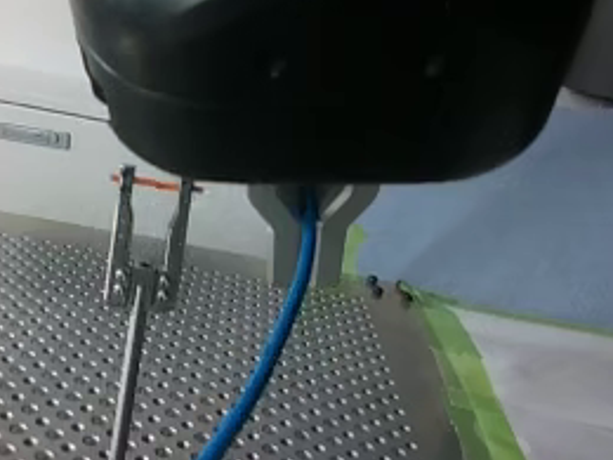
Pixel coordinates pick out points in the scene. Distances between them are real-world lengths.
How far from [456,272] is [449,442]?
0.473 m

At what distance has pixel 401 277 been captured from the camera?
914mm

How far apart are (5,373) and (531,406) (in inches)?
14.72

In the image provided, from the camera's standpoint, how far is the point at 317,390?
49.3cm

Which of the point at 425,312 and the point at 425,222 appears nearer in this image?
the point at 425,312

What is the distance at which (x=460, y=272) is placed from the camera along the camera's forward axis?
922mm

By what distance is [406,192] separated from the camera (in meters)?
1.031

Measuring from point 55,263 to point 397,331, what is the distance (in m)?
0.301

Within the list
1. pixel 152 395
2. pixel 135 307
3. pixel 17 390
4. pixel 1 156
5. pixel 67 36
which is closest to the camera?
pixel 135 307

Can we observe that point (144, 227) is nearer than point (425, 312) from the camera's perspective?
No

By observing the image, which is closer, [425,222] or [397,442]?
[397,442]

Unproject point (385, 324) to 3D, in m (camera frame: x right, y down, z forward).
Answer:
(0.069, 0.083, 0.633)

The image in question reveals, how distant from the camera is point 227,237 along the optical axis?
1.175 m

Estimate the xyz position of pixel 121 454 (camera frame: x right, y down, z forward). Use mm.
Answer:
(-89, 108, 337)

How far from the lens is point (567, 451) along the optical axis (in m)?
0.498

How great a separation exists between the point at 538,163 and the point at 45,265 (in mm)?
746

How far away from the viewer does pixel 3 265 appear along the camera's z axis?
57.8 centimetres

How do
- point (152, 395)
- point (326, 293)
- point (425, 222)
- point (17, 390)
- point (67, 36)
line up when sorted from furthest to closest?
point (67, 36), point (425, 222), point (326, 293), point (152, 395), point (17, 390)

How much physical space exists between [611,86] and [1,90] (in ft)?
3.225

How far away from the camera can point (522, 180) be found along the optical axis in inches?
41.37

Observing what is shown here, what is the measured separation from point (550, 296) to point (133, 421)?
0.625 metres

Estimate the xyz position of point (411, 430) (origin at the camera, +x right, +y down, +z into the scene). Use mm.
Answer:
(68, 130, 470)

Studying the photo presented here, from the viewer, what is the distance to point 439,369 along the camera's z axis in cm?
57.0
